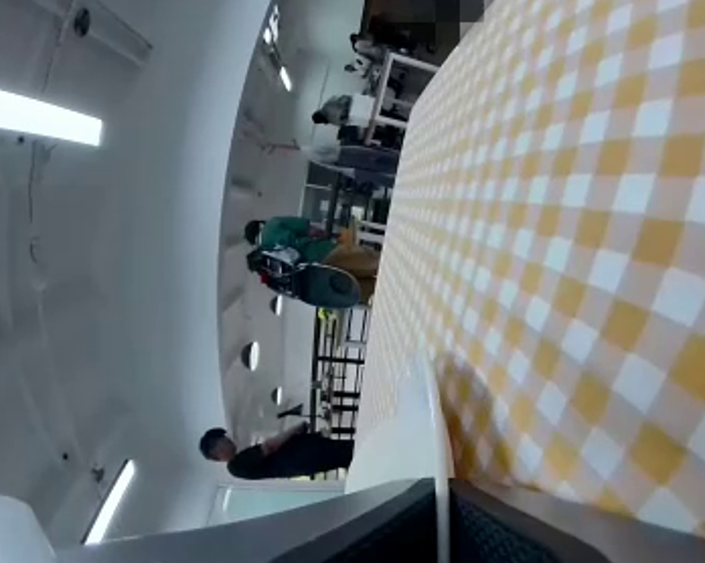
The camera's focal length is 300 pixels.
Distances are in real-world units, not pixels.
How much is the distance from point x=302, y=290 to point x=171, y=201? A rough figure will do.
7 feet.

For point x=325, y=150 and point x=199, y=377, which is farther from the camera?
Point x=199, y=377.

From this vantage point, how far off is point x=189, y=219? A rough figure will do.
11 feet.

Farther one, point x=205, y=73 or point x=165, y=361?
Point x=165, y=361.

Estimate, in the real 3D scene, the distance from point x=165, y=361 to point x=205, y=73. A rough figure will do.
11 feet.

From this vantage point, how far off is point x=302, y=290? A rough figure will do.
7 feet.

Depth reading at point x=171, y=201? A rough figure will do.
11 feet.

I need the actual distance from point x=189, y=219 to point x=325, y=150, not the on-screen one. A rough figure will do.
5 feet.

